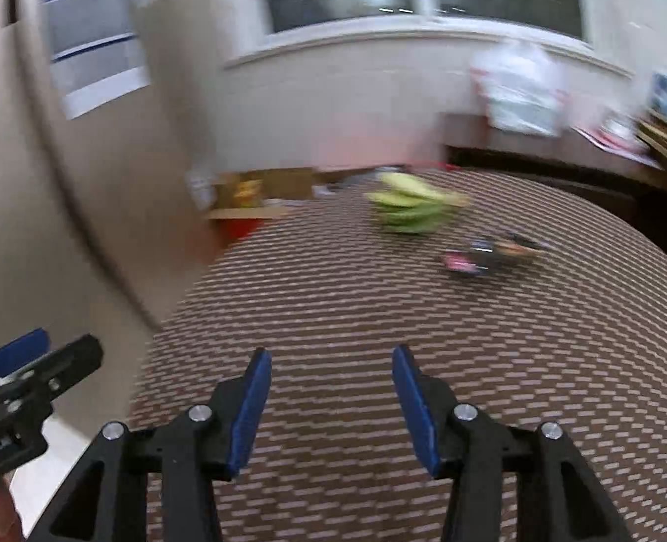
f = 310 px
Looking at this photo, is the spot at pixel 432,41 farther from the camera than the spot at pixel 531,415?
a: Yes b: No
a: Yes
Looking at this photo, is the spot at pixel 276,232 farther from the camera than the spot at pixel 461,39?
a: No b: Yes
a: No
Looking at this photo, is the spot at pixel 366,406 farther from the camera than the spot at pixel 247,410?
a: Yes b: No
a: Yes
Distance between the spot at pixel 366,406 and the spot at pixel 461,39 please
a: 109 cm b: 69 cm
a: 109 cm
